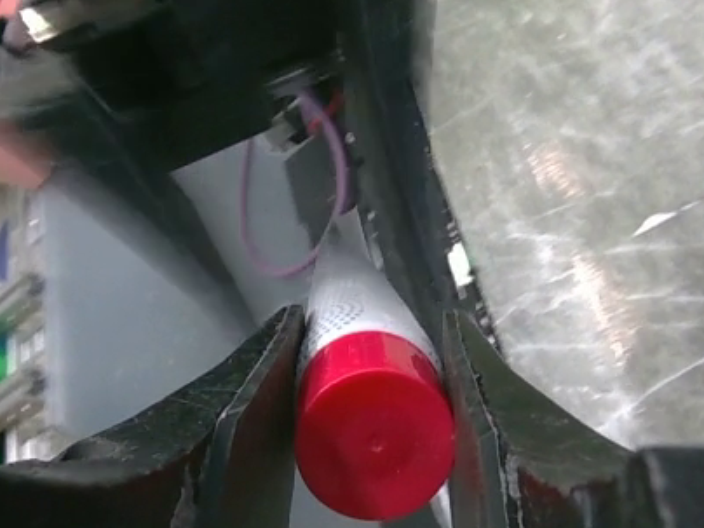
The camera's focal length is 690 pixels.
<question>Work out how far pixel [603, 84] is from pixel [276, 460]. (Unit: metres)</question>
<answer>Around 0.407 m.</answer>
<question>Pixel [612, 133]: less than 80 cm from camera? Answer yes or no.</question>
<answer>yes</answer>
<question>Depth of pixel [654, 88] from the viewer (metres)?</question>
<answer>I'd say 0.395 m.</answer>
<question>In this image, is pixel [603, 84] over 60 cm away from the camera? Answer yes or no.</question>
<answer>no</answer>
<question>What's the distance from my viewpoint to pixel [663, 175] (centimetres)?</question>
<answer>The camera is 38.0 cm from pixel [663, 175].</answer>
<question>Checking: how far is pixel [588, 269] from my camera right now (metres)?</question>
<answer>It's 0.396 m away.</answer>
